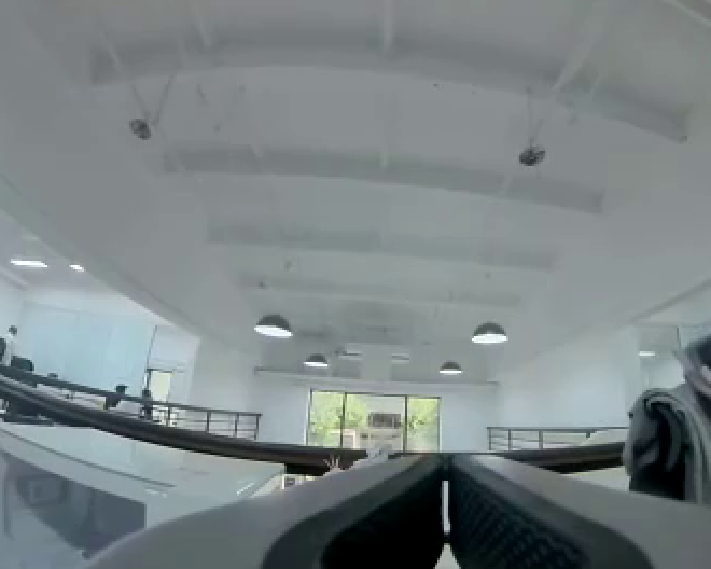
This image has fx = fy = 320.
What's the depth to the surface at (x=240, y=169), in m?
approx. 3.607 m
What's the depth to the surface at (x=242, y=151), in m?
approx. 3.470 m
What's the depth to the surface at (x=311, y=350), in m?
approx. 6.590 m
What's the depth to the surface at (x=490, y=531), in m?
approx. 0.073 m
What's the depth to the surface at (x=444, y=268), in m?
approx. 4.552 m
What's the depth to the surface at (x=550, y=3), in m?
approx. 1.491 m
